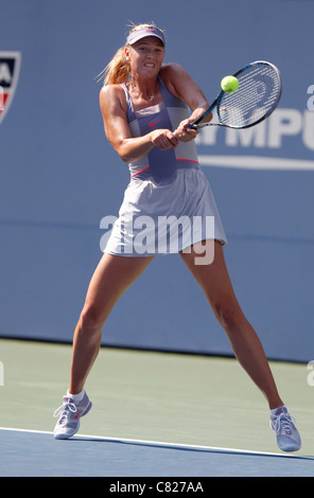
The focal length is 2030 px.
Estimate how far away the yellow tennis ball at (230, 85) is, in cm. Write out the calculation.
Endpoints: (220, 84), (238, 84)
Physical size ≈ 7.3 cm
Apparent size = 238 − 220 = 18 px
Depth = focal length × physical size / apparent size = 2030 × 7.3 / 18 = 823.3 cm
